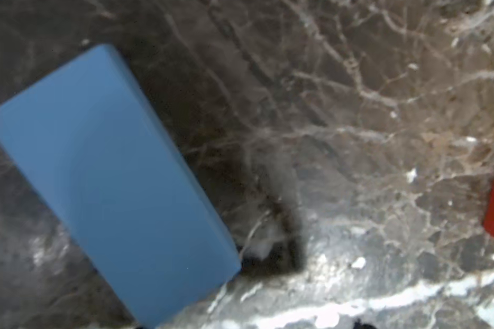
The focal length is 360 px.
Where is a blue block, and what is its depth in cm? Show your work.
Position in the image: (79, 130)
Endpoints: (44, 77), (189, 304)
Apparent span = sqrt((189 - 44)^2 + (304 - 77)^2) = 269 px
Physical span: about 5.9 cm
Distance from the camera = focal length * physical span / apparent span = 360 * 5.9 / 269 = 7.9 cm
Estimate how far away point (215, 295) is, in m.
0.11
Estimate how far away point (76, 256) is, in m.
0.10
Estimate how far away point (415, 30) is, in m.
0.10
